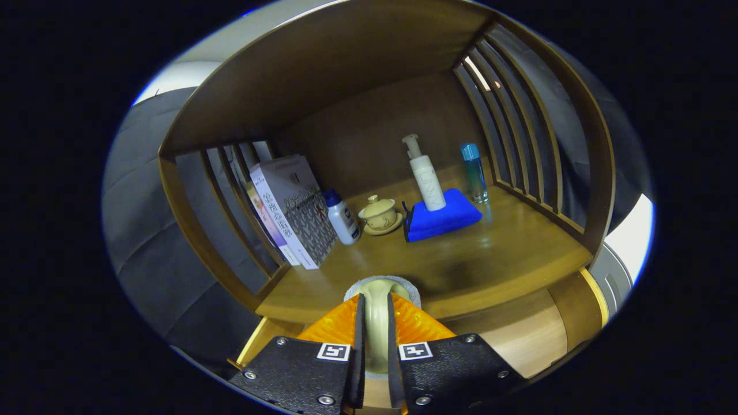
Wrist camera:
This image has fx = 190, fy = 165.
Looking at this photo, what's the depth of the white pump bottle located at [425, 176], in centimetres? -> 37.4cm
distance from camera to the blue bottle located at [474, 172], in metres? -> 0.342m
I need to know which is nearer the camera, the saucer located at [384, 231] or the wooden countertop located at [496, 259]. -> The wooden countertop
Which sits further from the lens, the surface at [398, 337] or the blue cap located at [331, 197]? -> The blue cap located at [331, 197]
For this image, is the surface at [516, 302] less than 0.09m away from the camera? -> No
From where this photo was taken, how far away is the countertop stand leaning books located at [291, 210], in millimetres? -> 337mm
